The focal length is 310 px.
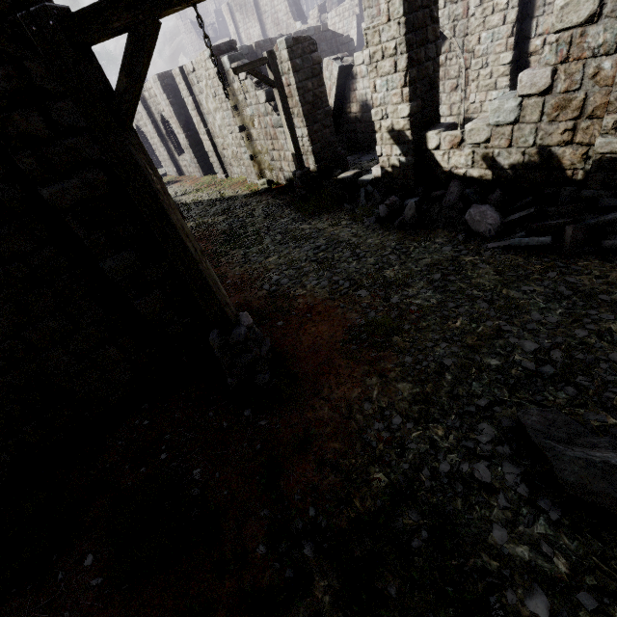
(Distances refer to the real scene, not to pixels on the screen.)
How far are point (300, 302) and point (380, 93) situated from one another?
6.25 meters

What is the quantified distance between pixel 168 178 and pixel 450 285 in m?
26.5

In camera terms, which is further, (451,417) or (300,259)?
(300,259)

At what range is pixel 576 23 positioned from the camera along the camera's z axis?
5.25 metres

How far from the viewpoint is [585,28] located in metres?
5.21

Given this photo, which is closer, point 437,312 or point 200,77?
point 437,312

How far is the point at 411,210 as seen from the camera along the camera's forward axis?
835 centimetres

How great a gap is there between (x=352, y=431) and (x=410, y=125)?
7977 mm

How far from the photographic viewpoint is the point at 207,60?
45.3 ft

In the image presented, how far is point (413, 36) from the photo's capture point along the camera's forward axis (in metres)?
7.21

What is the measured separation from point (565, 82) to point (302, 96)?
789cm

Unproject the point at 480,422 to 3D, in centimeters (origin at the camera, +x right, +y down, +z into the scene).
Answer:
(214, 142, 383)

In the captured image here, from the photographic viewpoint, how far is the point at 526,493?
3.15 metres

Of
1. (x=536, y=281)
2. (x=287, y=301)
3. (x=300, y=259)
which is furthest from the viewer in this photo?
(x=300, y=259)

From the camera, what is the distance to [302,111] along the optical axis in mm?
11125

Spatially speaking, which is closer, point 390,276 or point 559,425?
point 559,425

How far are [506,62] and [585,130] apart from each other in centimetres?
600

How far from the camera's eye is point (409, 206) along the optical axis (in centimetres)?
848

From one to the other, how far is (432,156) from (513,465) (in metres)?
7.99

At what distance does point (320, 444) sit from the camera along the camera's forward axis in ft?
13.4

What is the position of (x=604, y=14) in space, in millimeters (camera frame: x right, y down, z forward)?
(4782, -4736, 4977)

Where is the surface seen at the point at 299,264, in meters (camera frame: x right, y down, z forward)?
(-0.25, -1.19, 8.36)

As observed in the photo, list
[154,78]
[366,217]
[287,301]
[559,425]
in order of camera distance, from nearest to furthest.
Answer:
[559,425] < [287,301] < [366,217] < [154,78]
